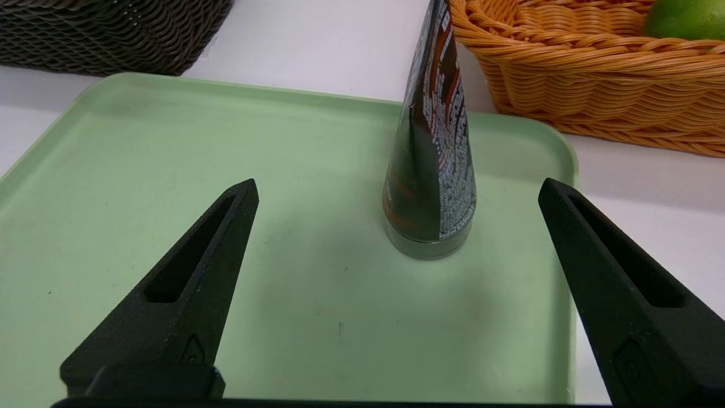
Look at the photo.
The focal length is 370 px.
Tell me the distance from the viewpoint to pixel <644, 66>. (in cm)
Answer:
15.2
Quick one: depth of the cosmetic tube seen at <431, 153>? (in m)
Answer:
0.120
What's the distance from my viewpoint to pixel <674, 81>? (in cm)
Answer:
16.3
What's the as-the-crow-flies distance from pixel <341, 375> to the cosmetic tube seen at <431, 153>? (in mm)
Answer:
123
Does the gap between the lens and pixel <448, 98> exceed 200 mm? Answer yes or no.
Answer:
No.
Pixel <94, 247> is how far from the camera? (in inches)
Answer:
9.4
